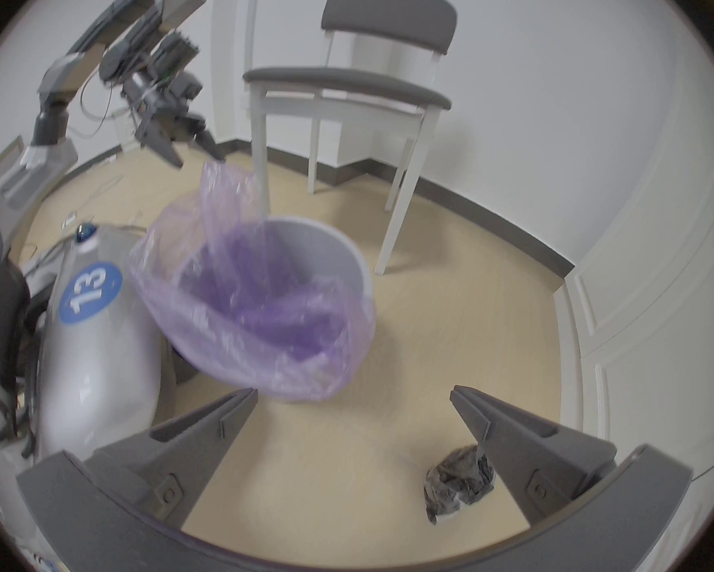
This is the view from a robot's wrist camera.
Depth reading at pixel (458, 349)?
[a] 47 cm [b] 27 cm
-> a
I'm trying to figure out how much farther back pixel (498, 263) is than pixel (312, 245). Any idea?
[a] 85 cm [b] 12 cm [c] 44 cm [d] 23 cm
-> c
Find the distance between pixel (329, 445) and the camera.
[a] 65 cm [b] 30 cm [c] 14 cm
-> b
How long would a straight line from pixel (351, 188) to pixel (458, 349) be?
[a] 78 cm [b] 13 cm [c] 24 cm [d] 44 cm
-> a
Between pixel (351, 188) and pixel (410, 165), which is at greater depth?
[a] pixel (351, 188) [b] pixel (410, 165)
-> a
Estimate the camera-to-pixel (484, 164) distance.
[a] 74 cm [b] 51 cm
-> a
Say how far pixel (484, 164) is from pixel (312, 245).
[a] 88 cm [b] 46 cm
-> a
